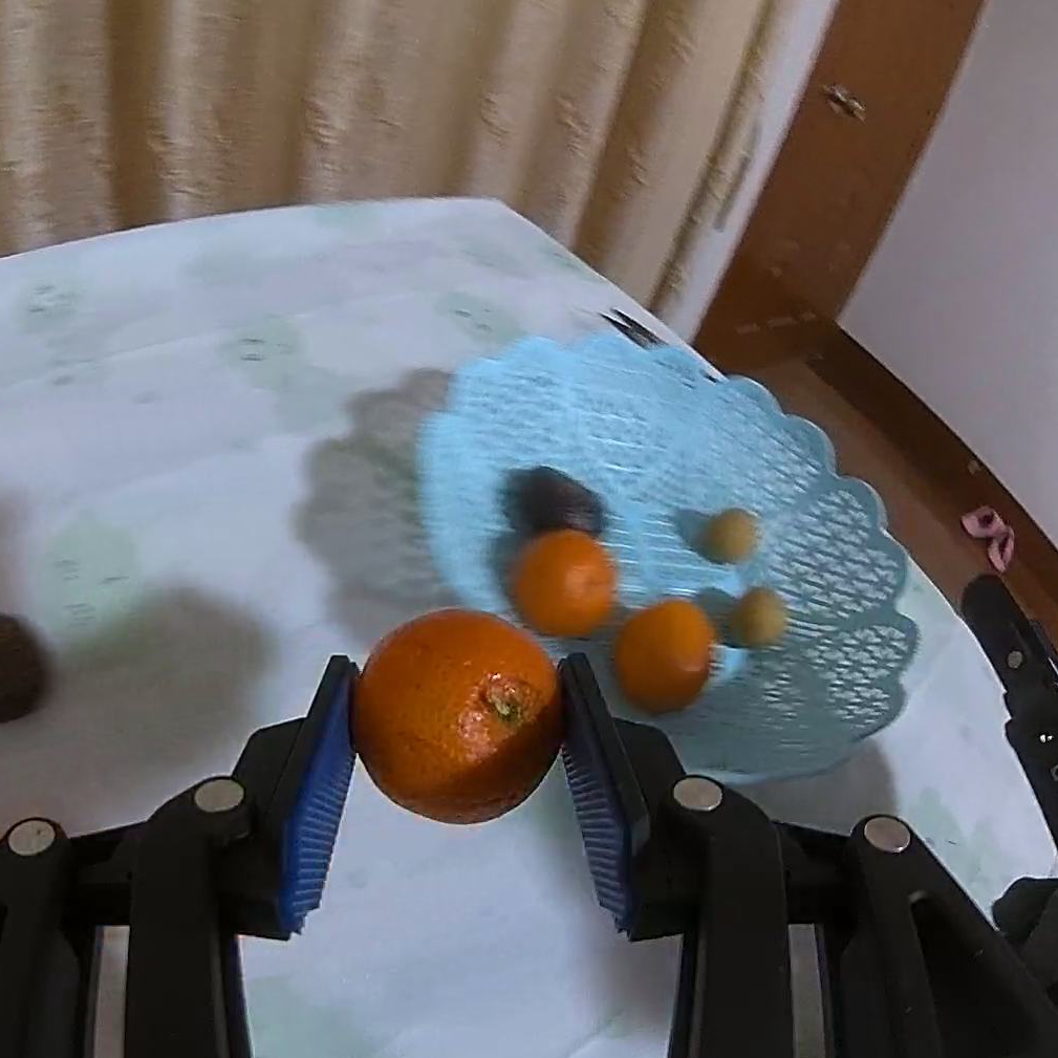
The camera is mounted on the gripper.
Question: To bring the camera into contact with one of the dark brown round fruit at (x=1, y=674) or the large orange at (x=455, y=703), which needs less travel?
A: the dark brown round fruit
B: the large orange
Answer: B

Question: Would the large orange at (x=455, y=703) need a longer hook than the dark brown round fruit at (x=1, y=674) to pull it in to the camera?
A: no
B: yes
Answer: A

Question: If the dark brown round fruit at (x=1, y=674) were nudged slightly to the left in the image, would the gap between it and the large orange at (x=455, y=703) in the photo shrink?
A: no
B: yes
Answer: A

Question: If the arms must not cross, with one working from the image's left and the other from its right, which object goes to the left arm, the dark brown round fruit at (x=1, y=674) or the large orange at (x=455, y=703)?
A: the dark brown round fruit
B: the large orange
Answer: A

